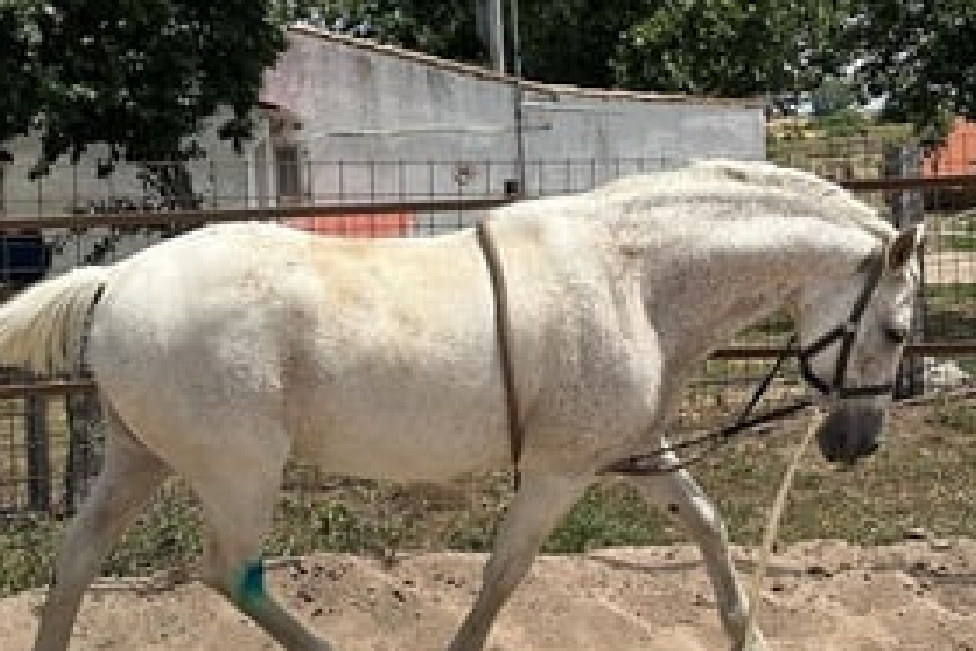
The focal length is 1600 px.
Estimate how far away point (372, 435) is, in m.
4.153
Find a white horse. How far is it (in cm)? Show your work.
Position in the image: (453, 379)
Endpoints: (110, 449), (921, 274)
Apparent span = sqrt((921 - 110)**2 + (449 - 274)**2) = 830 px
Actual span ~ 219.4 cm
Distance = focal length * actual span / apparent span = 1600 * 219.4 / 830 = 422.9 cm
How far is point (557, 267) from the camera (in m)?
4.289
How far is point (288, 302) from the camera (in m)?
4.077
